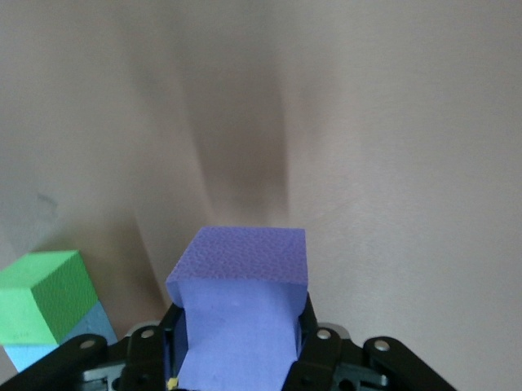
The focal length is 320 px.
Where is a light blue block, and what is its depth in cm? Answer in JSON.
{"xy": [95, 322], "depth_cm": 31.8}
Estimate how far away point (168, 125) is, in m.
0.247
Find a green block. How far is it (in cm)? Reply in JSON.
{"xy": [47, 292], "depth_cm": 27.0}
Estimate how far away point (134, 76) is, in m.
0.236
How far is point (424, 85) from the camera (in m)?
0.210
